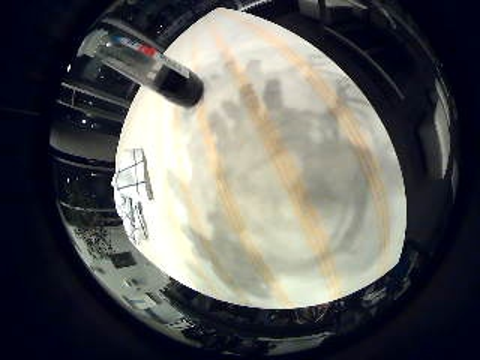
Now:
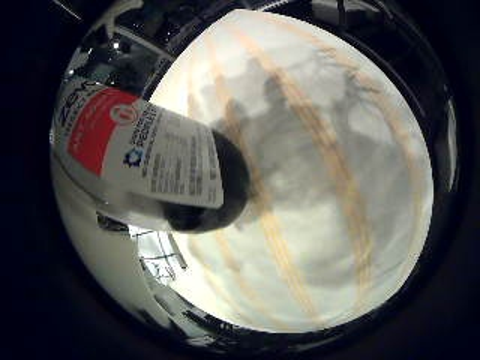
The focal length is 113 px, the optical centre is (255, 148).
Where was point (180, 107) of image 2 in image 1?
hidden
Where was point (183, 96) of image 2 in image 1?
hidden
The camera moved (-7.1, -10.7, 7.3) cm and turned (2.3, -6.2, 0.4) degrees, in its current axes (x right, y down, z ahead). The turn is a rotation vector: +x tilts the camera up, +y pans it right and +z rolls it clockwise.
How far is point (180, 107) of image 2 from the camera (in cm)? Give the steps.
Same point in image 1: hidden, so can't triangulate
Depth by eye: about 20.3 cm
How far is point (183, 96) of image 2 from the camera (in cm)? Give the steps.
Same point in image 1: hidden, so can't triangulate
Depth by eye: about 21.0 cm
